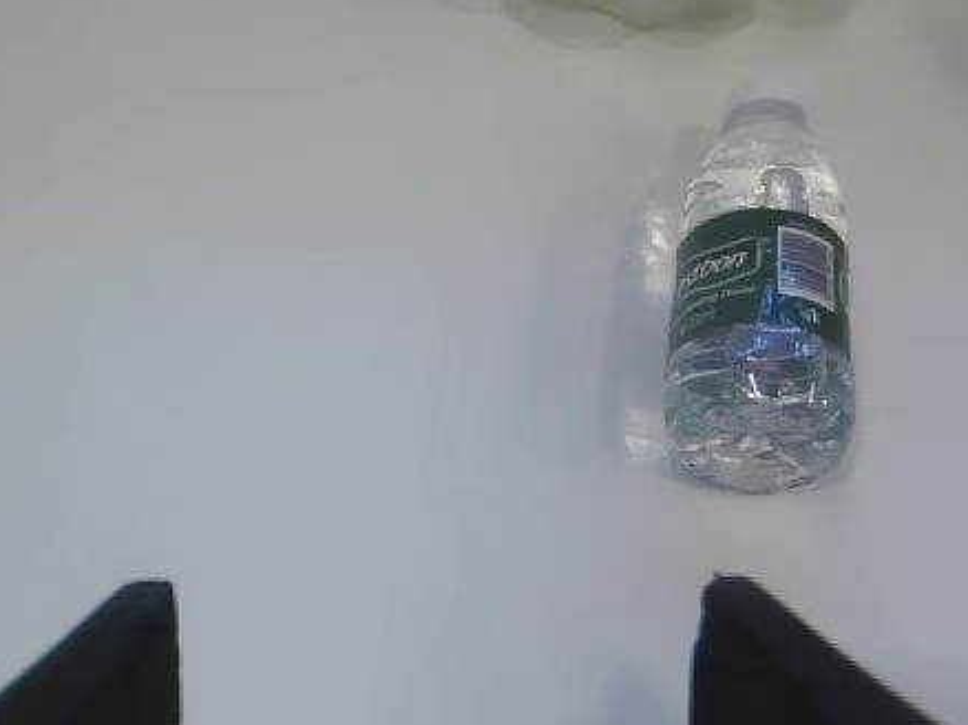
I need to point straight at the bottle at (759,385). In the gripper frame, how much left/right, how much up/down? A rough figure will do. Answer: Shift 104 millimeters right and 53 millimeters down.
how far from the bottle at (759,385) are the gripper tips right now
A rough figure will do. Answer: 244 millimeters from the fingertips.
